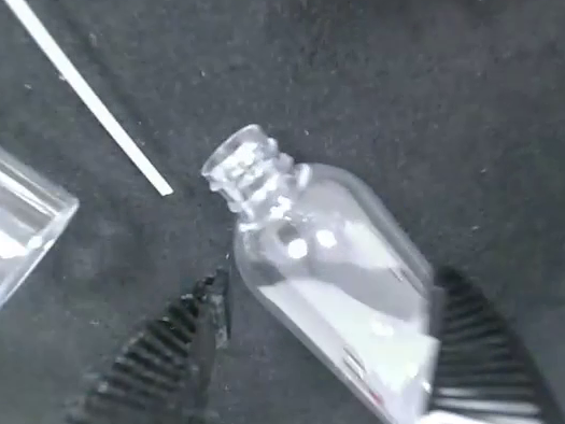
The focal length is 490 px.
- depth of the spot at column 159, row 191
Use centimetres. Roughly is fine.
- approximately 15 centimetres
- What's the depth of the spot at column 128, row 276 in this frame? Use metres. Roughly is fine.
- approximately 0.16 metres
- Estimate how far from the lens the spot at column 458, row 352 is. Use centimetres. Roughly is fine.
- approximately 10 centimetres
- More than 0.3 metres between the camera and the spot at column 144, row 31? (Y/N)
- N
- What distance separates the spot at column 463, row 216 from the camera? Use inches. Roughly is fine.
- approximately 6 inches
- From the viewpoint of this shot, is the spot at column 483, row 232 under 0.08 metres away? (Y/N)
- N
